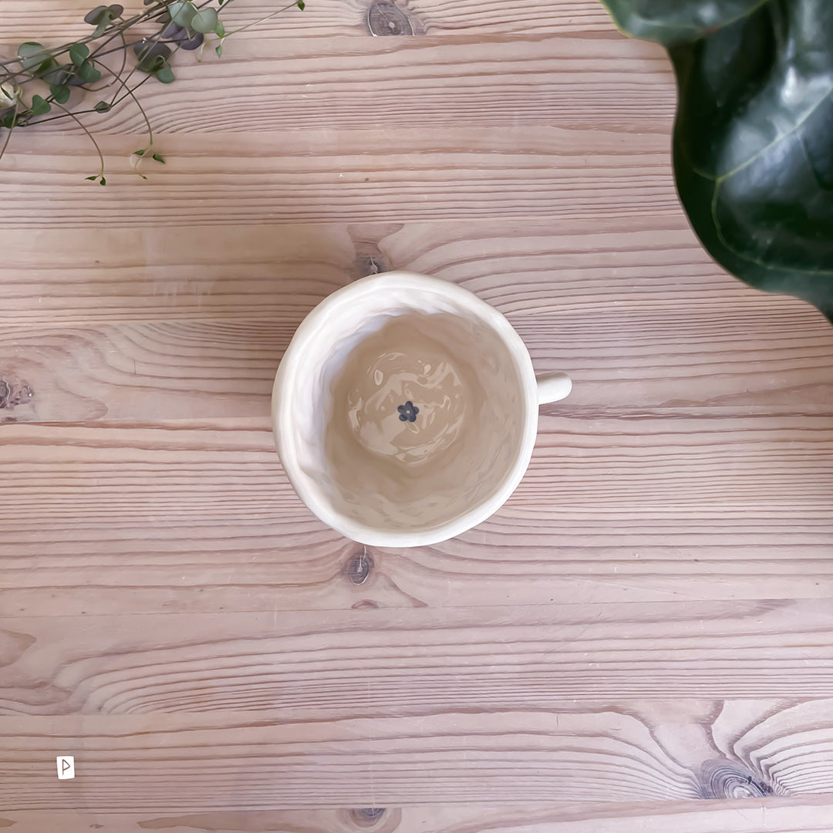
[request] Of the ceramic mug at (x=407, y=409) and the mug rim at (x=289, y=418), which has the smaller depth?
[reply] The mug rim
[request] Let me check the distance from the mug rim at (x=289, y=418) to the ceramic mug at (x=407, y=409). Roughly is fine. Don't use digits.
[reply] Seven centimetres
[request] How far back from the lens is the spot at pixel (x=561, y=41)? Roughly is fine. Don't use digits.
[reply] Thirty-nine centimetres
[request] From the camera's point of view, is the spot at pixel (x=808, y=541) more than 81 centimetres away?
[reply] No
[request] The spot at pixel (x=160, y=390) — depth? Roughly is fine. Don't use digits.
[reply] Thirty-nine centimetres
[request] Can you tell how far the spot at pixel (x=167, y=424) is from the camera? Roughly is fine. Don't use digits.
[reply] Forty centimetres
